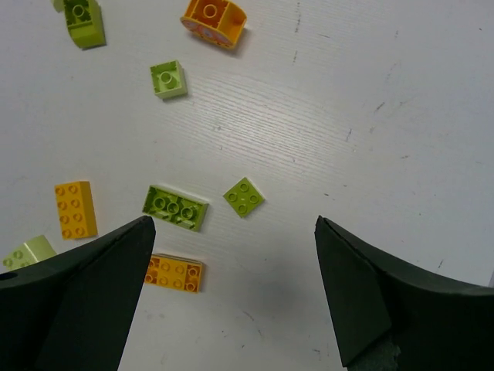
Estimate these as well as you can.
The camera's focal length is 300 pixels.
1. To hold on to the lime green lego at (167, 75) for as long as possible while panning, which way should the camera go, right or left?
left
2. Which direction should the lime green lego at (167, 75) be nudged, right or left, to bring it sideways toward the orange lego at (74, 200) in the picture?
left
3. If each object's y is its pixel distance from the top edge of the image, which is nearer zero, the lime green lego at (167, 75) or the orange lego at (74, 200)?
the lime green lego
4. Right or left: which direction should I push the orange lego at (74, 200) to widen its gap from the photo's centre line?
left
